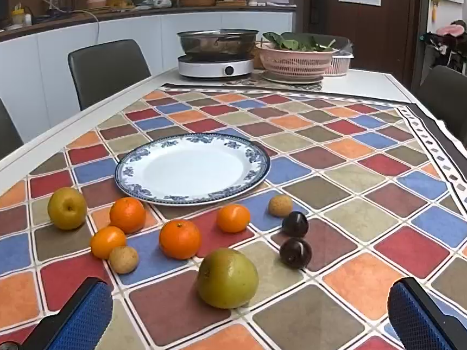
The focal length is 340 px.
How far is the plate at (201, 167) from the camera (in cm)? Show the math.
Physical span ≈ 21.4 cm
Opposite edges: (117, 169), (269, 169)
Span in the image = 269 - 117 = 152 px
Depth = focal length * physical span / span in the image = 340 * 21.4 / 152 = 47.9 cm
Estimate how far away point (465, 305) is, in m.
0.25
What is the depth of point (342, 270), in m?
0.30
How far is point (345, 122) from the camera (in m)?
0.67
